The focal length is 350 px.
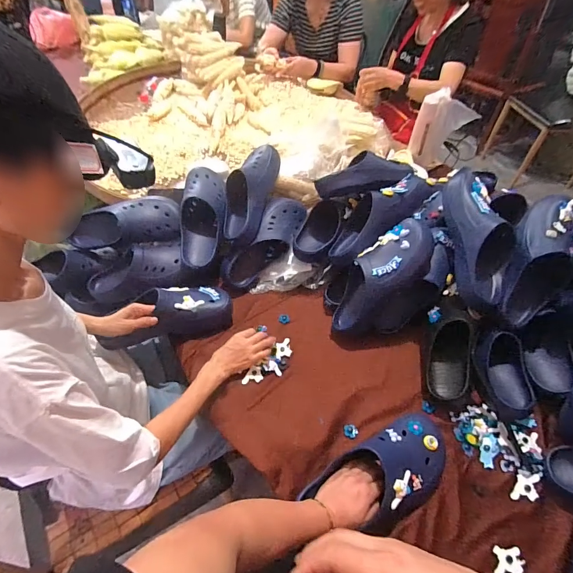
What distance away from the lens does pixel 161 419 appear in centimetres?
59.3

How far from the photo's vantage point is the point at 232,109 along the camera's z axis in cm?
141.3

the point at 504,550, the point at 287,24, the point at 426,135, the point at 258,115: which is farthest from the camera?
the point at 287,24

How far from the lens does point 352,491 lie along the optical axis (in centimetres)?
54.2

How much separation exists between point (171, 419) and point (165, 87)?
1.506m

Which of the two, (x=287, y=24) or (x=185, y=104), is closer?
(x=185, y=104)

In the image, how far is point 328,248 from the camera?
2.828 ft

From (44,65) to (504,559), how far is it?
91.2 cm

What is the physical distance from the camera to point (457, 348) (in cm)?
70.4

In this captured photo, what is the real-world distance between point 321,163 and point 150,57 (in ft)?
4.367

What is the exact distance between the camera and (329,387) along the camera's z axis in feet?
2.386

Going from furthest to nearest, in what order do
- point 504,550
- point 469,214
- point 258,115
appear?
point 258,115 > point 469,214 > point 504,550

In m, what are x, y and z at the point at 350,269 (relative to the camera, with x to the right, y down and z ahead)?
(0.153, -0.038, 0.852)

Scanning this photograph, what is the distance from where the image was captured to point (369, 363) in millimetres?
765

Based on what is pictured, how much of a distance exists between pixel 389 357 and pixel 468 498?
288mm

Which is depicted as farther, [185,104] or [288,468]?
[185,104]

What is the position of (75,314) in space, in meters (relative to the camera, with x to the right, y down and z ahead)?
(-0.399, 0.054, 0.648)

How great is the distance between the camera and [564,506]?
0.588 meters

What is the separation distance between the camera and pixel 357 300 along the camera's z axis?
0.801m

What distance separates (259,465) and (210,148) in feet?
3.599

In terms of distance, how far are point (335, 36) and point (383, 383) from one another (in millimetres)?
1738

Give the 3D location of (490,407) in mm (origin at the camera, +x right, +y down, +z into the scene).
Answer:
(406, 243, 703)

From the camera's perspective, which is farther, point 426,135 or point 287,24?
point 287,24
